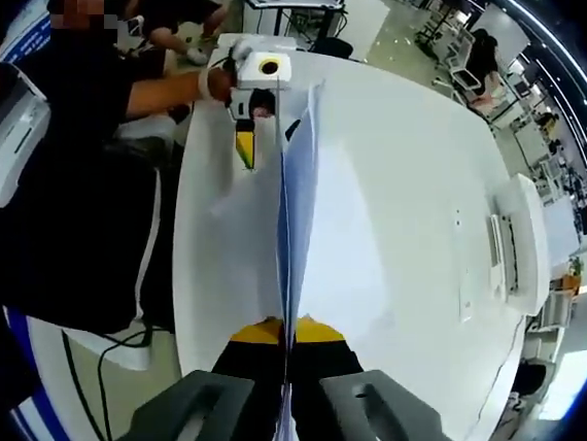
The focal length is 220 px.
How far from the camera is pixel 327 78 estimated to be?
45.8cm

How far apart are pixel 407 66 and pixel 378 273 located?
10.353ft

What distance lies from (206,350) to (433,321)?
419 millimetres

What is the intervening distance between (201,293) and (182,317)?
5.0 centimetres

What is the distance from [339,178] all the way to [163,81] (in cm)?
39.9

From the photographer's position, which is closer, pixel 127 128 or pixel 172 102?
pixel 172 102

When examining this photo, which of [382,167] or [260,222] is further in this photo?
[382,167]

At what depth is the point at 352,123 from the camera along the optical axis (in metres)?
0.425

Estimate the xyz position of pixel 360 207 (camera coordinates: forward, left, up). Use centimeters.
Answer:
(37.0, -11.9, 2.3)

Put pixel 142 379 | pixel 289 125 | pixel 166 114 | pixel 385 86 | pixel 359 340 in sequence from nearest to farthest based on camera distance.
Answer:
pixel 359 340, pixel 289 125, pixel 166 114, pixel 385 86, pixel 142 379

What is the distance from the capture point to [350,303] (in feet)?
1.052

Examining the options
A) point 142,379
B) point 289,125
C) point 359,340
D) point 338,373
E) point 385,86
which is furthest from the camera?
point 142,379

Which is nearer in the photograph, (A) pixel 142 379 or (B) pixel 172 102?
(B) pixel 172 102

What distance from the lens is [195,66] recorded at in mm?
1350

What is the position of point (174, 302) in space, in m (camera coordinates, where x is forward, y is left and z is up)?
(0.270, 0.175, -0.122)

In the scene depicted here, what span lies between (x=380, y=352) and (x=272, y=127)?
45.5cm

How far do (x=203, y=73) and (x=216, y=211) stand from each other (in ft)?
0.832

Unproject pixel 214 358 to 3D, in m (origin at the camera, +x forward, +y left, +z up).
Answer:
(0.259, 0.115, -0.204)

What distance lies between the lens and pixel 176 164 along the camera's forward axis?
0.461 metres

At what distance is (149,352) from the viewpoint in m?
0.313

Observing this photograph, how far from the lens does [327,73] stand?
465 mm

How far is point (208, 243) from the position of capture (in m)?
0.305

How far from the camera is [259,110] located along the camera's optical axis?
296 mm
